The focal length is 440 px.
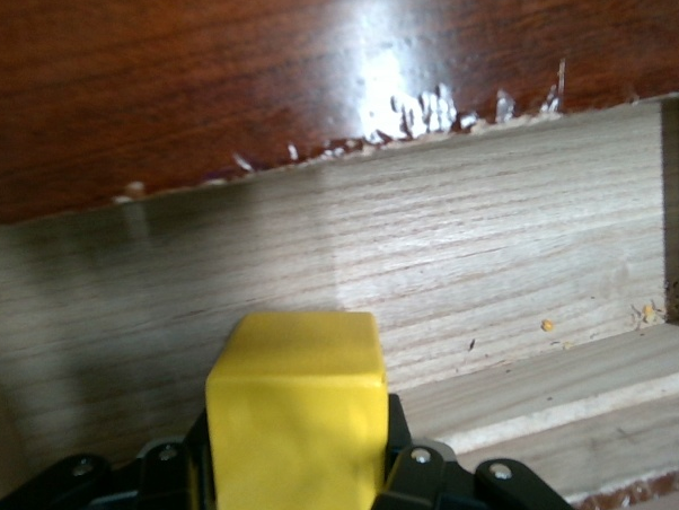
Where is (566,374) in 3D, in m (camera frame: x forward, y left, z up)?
(0.189, -0.099, -0.052)

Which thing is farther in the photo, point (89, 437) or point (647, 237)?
point (647, 237)

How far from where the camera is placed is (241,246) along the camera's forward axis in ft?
0.57

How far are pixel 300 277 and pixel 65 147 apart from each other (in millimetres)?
110

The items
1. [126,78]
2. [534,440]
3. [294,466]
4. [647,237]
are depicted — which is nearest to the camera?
[126,78]

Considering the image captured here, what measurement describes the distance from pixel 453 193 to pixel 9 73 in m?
0.15

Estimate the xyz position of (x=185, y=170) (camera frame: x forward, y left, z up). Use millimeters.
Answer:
(83, 29, 16)

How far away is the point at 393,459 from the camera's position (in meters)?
0.12

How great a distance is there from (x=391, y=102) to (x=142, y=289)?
130mm

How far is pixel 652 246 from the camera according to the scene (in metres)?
0.21

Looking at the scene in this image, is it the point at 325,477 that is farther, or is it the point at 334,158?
the point at 325,477

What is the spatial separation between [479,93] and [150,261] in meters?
0.14

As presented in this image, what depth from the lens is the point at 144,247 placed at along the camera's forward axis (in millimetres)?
169

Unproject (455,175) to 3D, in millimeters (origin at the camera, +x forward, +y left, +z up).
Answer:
(183, -48, 33)

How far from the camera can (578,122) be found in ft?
0.62

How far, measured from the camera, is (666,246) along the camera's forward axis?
206 millimetres

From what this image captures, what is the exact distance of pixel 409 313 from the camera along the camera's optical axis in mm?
191

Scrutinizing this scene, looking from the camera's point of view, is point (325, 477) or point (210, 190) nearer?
point (325, 477)

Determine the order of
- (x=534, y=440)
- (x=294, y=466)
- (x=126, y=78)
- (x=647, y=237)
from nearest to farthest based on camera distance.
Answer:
(x=126, y=78), (x=294, y=466), (x=534, y=440), (x=647, y=237)

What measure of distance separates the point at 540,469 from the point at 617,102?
0.12 m

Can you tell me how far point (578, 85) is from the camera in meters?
0.09

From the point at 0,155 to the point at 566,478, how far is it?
0.586 ft

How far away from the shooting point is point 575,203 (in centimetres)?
19.5
